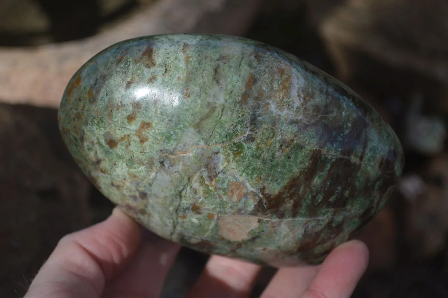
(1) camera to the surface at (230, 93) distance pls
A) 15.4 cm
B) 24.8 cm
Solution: B)
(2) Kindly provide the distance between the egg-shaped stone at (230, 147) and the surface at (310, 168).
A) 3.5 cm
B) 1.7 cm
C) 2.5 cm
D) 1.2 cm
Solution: A)
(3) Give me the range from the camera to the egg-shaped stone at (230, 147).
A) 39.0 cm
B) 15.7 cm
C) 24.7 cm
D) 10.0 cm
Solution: C)
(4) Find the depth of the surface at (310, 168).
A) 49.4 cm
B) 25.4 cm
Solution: B)
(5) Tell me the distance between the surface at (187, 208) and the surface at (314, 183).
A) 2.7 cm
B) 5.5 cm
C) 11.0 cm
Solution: B)
